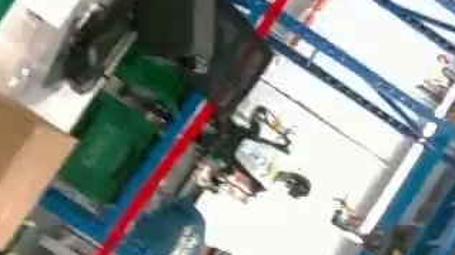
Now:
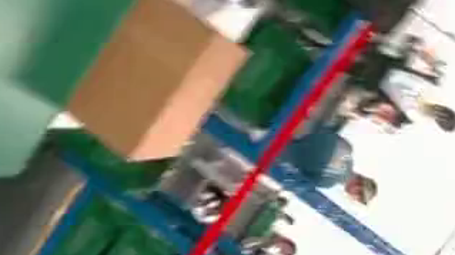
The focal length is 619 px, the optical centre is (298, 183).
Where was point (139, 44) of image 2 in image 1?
out of view
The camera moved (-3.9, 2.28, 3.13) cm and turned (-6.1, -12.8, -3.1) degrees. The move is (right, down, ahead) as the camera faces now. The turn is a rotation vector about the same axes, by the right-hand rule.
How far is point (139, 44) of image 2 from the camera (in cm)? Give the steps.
In image 1: out of view, so can't triangulate
Depth by eye ≈ 82.5 cm
